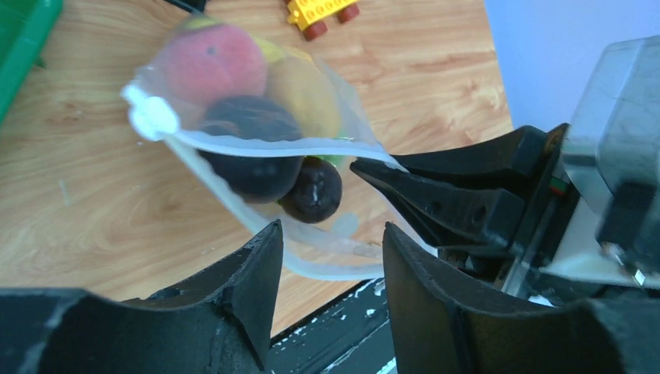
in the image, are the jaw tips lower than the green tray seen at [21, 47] Yes.
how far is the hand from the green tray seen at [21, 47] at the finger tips The fingertips are 24.3 centimetres from the green tray seen at [21, 47].
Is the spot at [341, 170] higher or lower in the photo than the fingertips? In the photo, the spot at [341, 170] appears higher than the fingertips.
